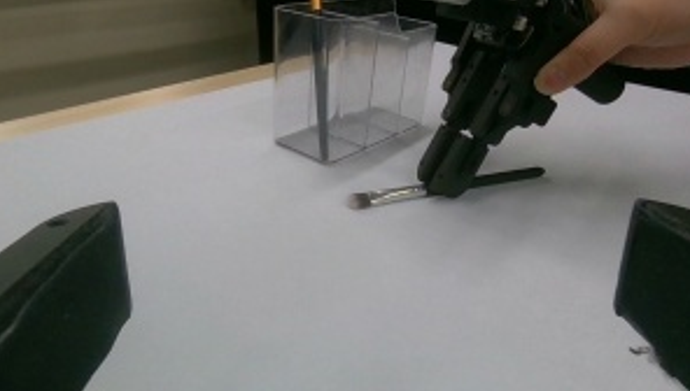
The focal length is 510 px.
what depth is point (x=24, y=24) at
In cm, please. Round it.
131 centimetres.
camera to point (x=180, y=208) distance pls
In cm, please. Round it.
29 centimetres.
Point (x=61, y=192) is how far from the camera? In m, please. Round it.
0.30 metres.
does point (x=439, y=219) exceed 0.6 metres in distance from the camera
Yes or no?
No.
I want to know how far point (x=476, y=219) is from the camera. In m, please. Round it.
0.31 metres.
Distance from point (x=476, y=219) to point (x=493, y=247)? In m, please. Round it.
0.03 metres.
